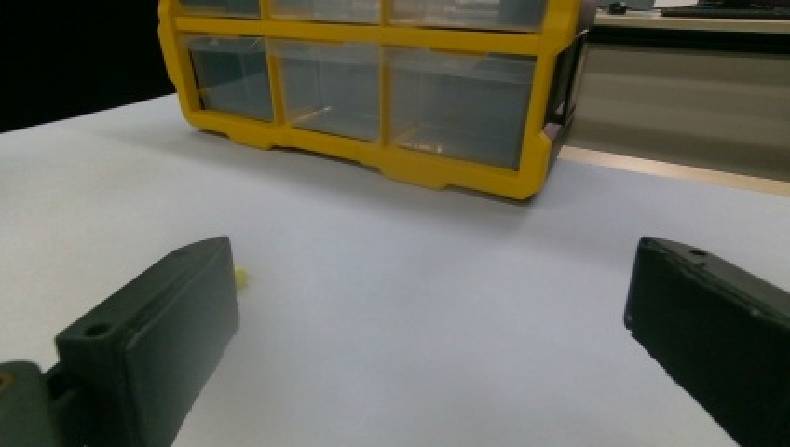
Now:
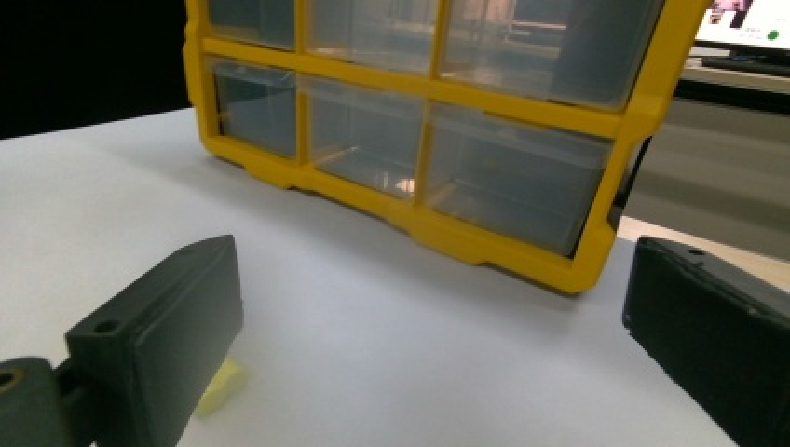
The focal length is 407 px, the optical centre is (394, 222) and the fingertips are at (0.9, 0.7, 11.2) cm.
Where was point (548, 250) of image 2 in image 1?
[499, 167]
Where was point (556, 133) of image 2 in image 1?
[490, 58]
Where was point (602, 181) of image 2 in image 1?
[532, 94]
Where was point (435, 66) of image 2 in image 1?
[384, 13]
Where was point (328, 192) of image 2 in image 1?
[306, 146]
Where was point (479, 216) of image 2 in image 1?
[440, 148]
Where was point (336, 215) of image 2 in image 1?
[315, 165]
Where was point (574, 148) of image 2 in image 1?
[505, 69]
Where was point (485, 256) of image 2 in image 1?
[447, 179]
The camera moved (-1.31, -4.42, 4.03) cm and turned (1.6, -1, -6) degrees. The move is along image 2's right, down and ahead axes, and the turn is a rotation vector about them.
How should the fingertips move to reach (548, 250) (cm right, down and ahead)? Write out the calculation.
Match in image 1: (499, 167)
Lens distortion: small
With the camera's turn undone = (499, 167) rotated by (-1.6, 1, 6) degrees = (511, 190)
Disparity in y = 190 - 250 = -60 px
Pixels from centre = 190 - 222 = -32 px
Depth = (focal length * move down - pixels from centre * move ahead) / disparity = (407 * (-4.42) - (-32) * 4.03) / (-60) = (-1798.94 - (-128.96)) / (-60) = -1669.98 / (-60) = 27.8 cm
Right of the camera = (x - centre x) * depth / focal length = (548 - 394) * 27.8 / 407 = 10.5 cm
Down from the camera = (y - centre y) * depth / focal length = (250 - 222) * 27.8 / 407 = 1.9 cm
From the fingertips = (right, down, depth) - fingertips = (10.5, 1.9, 27.8) - (0.9, 0.7, 11.2) = (9.6, 1.2, 16.6) cm
Between the fingers? no
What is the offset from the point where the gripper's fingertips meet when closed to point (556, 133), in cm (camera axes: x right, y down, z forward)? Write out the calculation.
Match in image 1: (490, 58)
Lens distortion: small
With the camera's turn undone = (490, 58) rotated by (-1.6, 1, 6) degrees = (512, 82)
Disparity in y = 82 - 133 = -51 px
Pixels from centre = 82 - 222 = -140 px
Depth = (focal length * move down - pixels from centre * move ahead) / disparity = (407 * (-4.42) - (-140) * 4.03) / (-51) = (-1798.94 - (-564.2)) / (-51) = -1234.74 / (-51) = 24.2 cm
Right of the camera = (x - centre x) * depth / focal length = (556 - 394) * 24.2 / 407 = 9.6 cm
Down from the camera = (y - centre y) * depth / focal length = (133 - 222) * 24.2 / 407 = -5.3 cm
From the fingertips = (right, down, depth) - fingertips = (9.6, -5.3, 24.2) - (0.9, 0.7, 11.2) = (8.7, -6.0, 13.0) cm
Between the fingers? no
